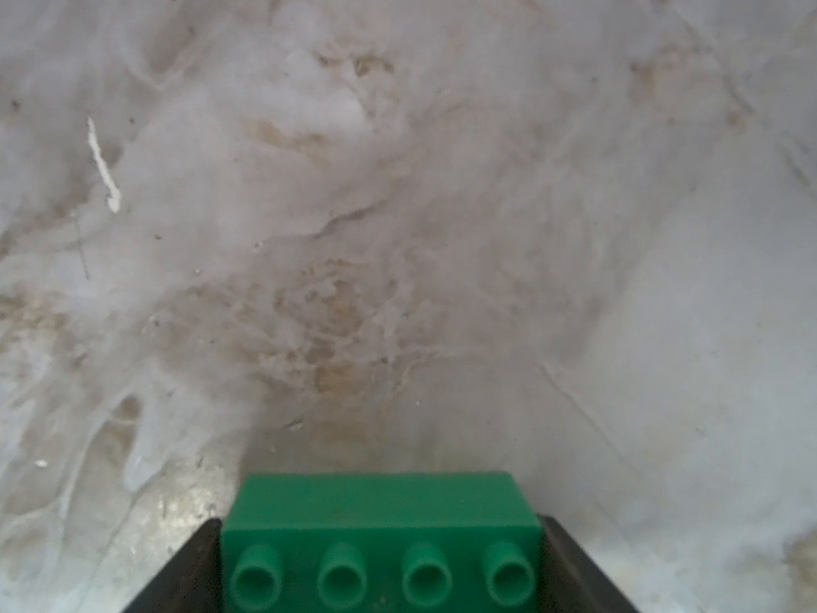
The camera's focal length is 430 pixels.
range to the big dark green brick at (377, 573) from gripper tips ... 0.4 inches
